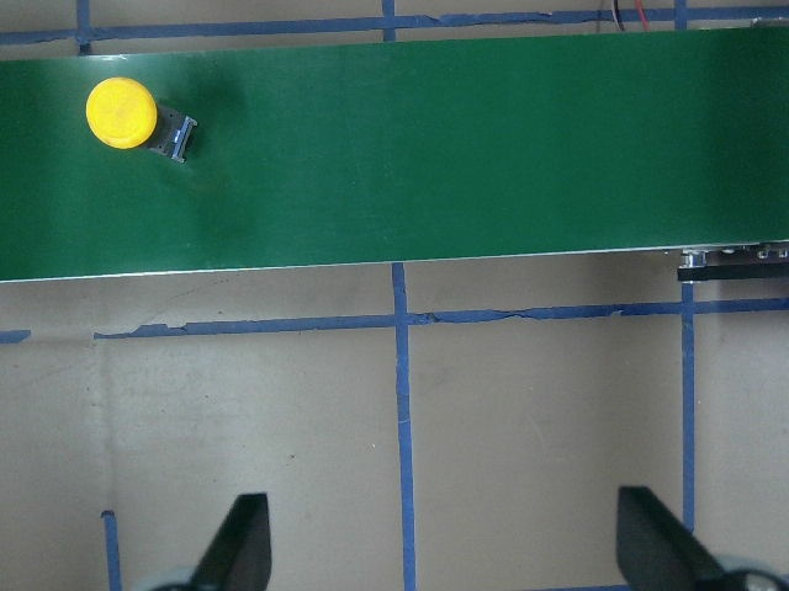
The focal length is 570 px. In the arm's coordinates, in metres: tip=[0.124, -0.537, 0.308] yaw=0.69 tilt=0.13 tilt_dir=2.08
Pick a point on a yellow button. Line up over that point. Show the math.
Yellow button: at (118, 107)
Going straight down, the gripper lands at: (405, 369)
Offset right in the image ≈ -0.173 m
Offset up in the image ≈ 0.179 m
Image right, in the arm's axes = (cos(yaw), sin(yaw)) = (cos(0.69), sin(0.69)) = (0.771, 0.637)
Image up, in the arm's axes = (-sin(yaw), cos(yaw)) = (-0.637, 0.771)
Move = offset right · image right + offset up · image up = -0.173 · (0.771, 0.637) + 0.179 · (-0.637, 0.771) = (-0.247, 0.028) m
New position = tip + move = (0.124, -0.537) + (-0.247, 0.028) = (-0.123, -0.509) m
Length of the move = √((-0.247)² + 0.028²) = 0.249 m
Lined up to begin with (within 0.02 m)? 0.249 ≥ 0.02, so no
